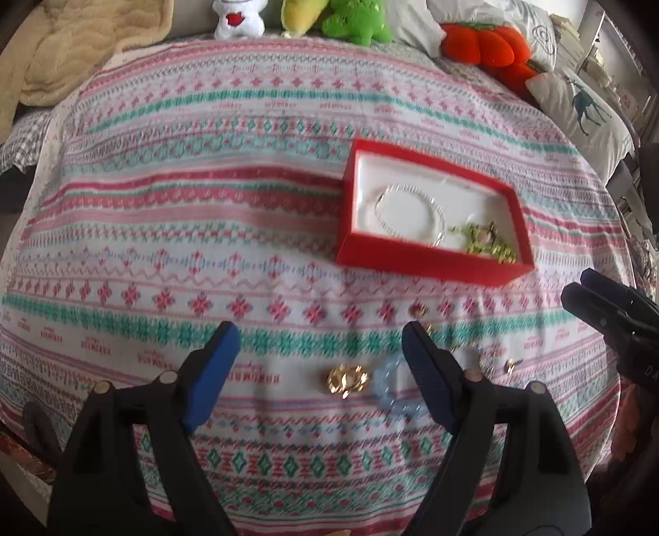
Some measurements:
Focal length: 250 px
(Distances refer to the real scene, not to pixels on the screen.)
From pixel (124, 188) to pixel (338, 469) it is 12.7 inches.
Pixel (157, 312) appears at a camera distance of 6.0 inches.
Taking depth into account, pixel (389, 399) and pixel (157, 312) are 7.2 inches apart.
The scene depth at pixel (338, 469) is 5.1 inches.
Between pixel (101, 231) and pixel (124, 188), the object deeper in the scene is pixel (124, 188).
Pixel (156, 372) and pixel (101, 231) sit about 5.4 inches from each other.
